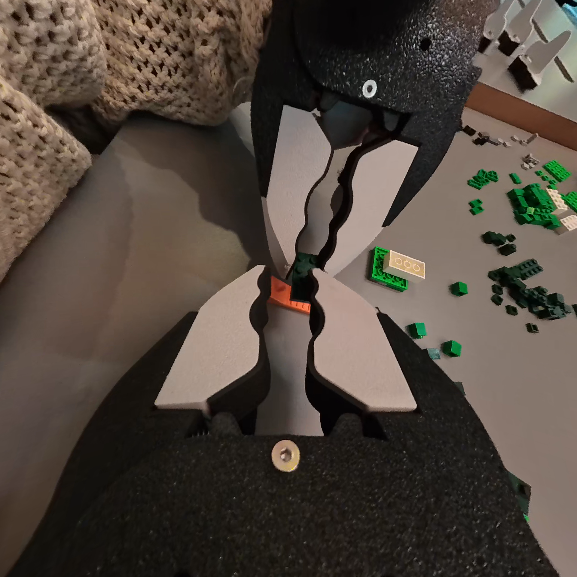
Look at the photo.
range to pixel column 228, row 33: 148 mm
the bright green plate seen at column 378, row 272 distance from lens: 200 mm
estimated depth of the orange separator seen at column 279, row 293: 171 mm
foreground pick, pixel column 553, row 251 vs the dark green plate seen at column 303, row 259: the dark green plate seen at column 303, row 259
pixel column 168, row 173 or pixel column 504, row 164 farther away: pixel column 504, row 164
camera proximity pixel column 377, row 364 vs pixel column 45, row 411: pixel column 377, row 364
